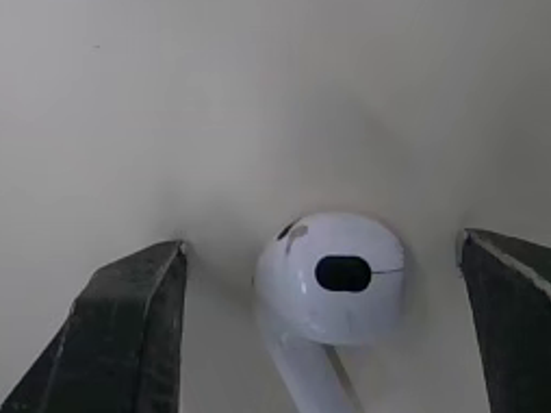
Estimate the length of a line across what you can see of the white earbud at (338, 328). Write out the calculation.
Real size ≈ 1.6 cm
Edge pixels: (261, 328), (393, 328)
Apparent size = 393 - 261 = 132 px
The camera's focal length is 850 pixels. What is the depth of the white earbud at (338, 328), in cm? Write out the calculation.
Distance from the camera = focal length × real size / apparent size = 850 × 1.6 / 132 = 10.3 cm
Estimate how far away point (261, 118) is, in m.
0.097
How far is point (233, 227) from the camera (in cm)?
10.2
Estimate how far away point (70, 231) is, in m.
0.103
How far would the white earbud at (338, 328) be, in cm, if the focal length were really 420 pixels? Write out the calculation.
Distance from the camera = focal length × real size / apparent size = 420 × 1.6 / 132 = 5.1 cm
